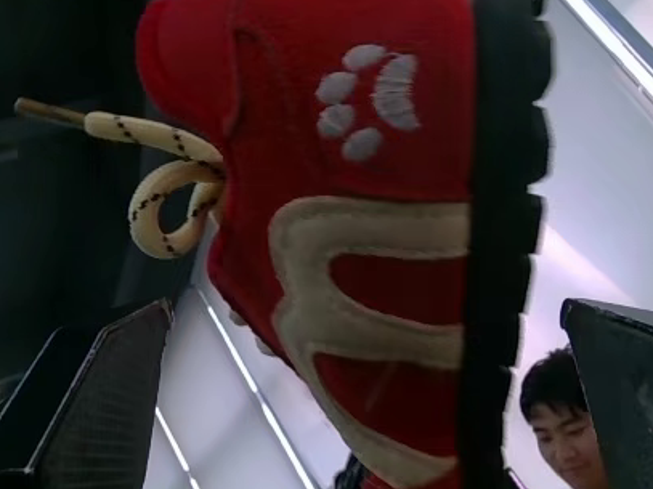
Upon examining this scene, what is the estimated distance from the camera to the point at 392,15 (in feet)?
0.334

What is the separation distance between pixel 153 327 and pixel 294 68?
1.97 inches

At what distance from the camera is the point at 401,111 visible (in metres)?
0.101

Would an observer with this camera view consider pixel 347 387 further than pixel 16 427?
Yes

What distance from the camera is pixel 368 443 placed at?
0.393 feet

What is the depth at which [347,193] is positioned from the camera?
105mm

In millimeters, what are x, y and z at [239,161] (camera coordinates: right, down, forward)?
(-15, -14, 111)

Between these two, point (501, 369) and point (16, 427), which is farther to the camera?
point (501, 369)

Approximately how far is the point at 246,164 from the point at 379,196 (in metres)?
0.024

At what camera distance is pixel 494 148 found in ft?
0.324

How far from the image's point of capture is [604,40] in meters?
1.428

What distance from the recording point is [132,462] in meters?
0.085

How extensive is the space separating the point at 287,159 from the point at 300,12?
2.3cm

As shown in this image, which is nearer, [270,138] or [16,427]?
[16,427]

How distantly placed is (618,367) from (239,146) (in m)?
0.071

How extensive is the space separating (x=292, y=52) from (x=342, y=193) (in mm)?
24

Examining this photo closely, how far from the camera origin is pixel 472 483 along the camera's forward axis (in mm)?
119

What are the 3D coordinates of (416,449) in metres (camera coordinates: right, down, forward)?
(0.017, 0.040, 0.118)

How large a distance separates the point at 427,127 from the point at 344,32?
20 millimetres

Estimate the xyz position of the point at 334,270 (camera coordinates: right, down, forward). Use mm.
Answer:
(1, 5, 110)

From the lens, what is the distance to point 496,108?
9.8cm
